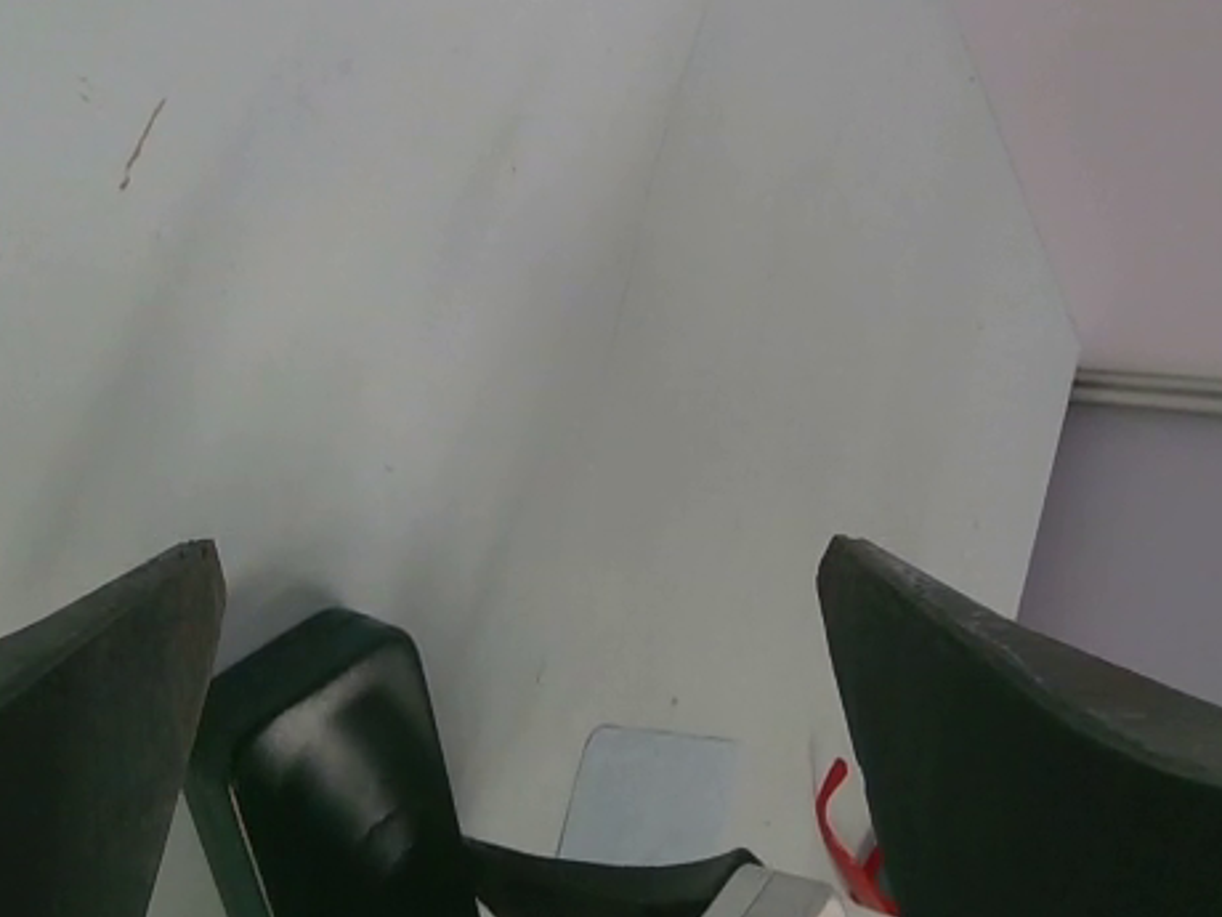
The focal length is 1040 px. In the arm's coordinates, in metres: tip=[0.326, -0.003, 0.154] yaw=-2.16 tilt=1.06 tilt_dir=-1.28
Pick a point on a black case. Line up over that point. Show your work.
Black case: pixel (346, 841)
Going straight down, the gripper lands at: (60, 439)
Gap right in the image ≈ 0.061 m
Gap up in the image ≈ -0.120 m
Image right, in the arm's axes = (cos(yaw), sin(yaw)) = (cos(-2.16), sin(-2.16)) = (-0.556, -0.831)
Image up, in the arm's axes = (-sin(yaw), cos(yaw)) = (0.831, -0.556)
Move = gap right × image right + gap up × image up = 0.061 × (-0.556, -0.831) + (-0.120) × (0.831, -0.556) = (-0.134, 0.016) m
Target = tip + move = (0.326, -0.003) + (-0.134, 0.016) = (0.192, 0.013) m
Length of the move = √((-0.134)² + 0.016²) = 0.135 m
Lined up already (within 0.02 m)? 0.135 ≥ 0.02, so no
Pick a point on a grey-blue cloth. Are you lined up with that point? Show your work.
Grey-blue cloth: pixel (638, 819)
Going straight down, the gripper lands at: (60, 439)
Gap right in the image ≈ 0.249 m
Gap up in the image ≈ -0.205 m
Image right, in the arm's axes = (cos(yaw), sin(yaw)) = (cos(-2.16), sin(-2.16)) = (-0.556, -0.831)
Image up, in the arm's axes = (-sin(yaw), cos(yaw)) = (0.831, -0.556)
Move = gap right × image right + gap up × image up = 0.249 × (-0.556, -0.831) + (-0.205) × (0.831, -0.556) = (-0.309, -0.093) m
Target = tip + move = (0.326, -0.003) + (-0.309, -0.093) = (0.017, -0.096) m
Length of the move = √((-0.309)² + (-0.093)²) = 0.323 m
Lined up (within 0.02 m)? 0.323 ≥ 0.02, so no
